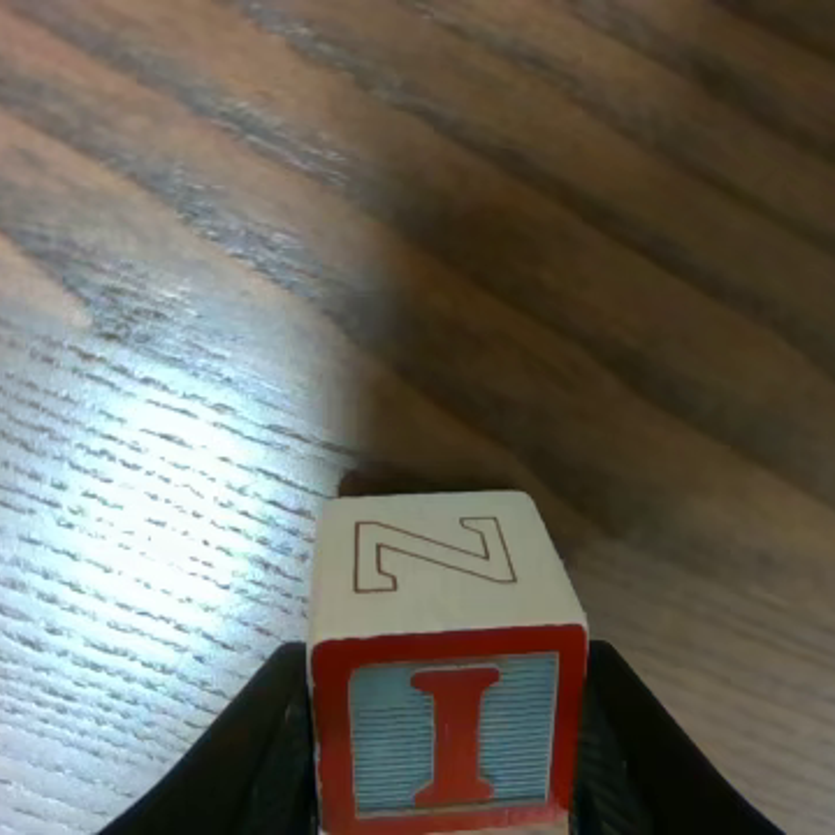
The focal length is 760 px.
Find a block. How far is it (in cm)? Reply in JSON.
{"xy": [446, 641], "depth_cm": 7.9}
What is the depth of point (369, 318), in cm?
10.4
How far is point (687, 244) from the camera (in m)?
0.101
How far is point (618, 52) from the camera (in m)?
0.094
